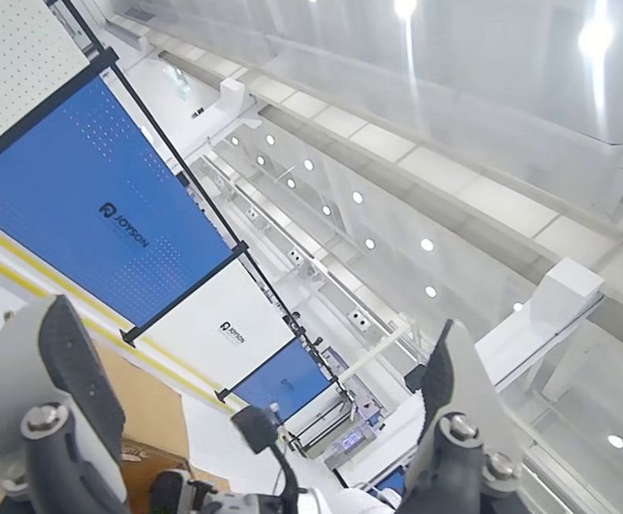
Given pixel x=613, y=113 and pixel x=514, y=287, the farther one from the lens is pixel x=514, y=287.
The Euclidean distance from pixel x=304, y=418 to pixel x=613, y=113 measures 7.5 metres.
Measured from the camera, pixel x=525, y=268 is 8.2 metres away.
Seen from the camera, pixel x=583, y=109 lies at a depth of 7.5 metres.
From where the picture was taken, pixel x=568, y=400 is about 8.8 metres away.
The range from the camera to pixel x=8, y=29 is 1.5 metres.
Pixel x=304, y=418 appears at a camera distance of 5.2 metres.
Going straight from pixel x=8, y=29 to pixel x=583, y=109 covers 8.8 metres.
